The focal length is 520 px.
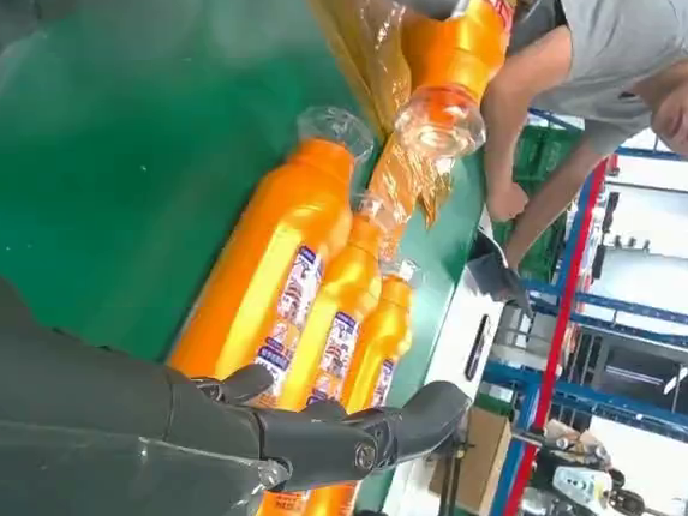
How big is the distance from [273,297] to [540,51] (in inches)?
28.40

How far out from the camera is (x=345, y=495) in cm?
48.9

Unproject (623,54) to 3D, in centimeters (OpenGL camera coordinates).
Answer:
(45.5, 33.1, -85.5)

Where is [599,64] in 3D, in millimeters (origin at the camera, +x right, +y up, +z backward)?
(424, 322, -871)

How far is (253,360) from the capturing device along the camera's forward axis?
32.5cm

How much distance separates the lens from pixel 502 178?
954 millimetres

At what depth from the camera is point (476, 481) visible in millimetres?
1115

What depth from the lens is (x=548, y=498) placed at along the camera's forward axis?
3.653 m

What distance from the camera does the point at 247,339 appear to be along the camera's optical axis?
0.322 m

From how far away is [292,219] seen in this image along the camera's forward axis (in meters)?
0.352

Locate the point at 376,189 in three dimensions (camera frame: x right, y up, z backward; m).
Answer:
(0.034, 0.074, -0.560)

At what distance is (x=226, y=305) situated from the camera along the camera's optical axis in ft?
1.059

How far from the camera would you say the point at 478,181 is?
93.6cm
